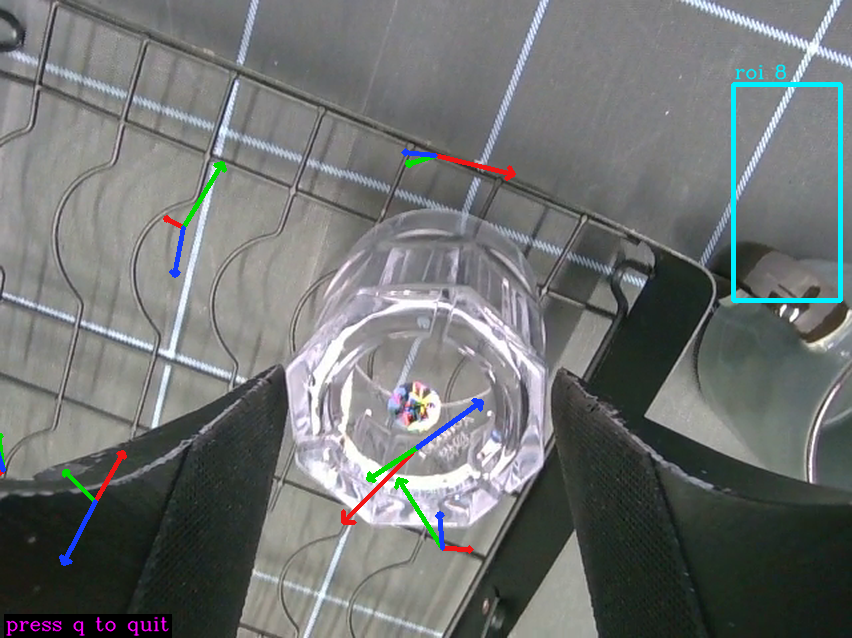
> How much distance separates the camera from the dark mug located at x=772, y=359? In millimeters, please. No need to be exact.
173 millimetres
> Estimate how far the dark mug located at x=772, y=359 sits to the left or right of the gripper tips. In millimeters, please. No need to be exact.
118 millimetres to the right
